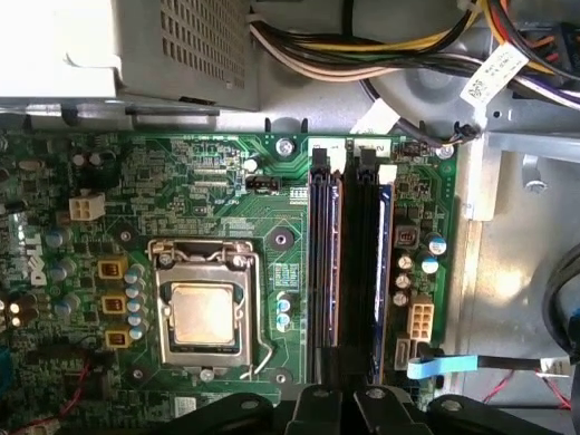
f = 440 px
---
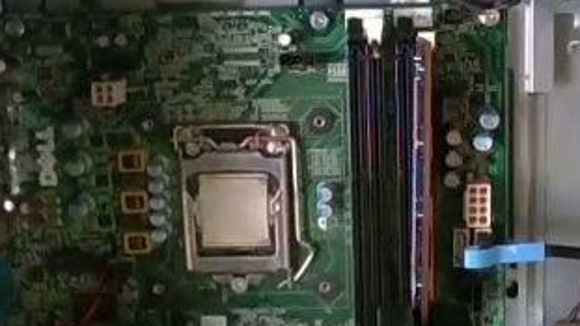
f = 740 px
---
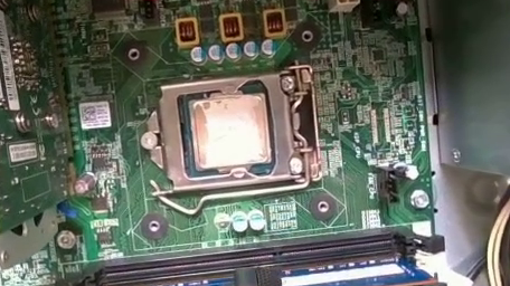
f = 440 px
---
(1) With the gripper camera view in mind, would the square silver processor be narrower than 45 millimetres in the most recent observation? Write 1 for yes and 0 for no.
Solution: 1
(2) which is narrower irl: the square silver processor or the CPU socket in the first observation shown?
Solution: square silver processor
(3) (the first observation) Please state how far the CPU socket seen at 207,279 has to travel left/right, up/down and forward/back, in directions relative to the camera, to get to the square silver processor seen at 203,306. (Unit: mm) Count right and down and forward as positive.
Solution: [-3, +13, +3]
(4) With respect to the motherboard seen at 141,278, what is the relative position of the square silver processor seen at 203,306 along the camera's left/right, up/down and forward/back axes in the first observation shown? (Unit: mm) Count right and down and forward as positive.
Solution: [+31, +13, -1]
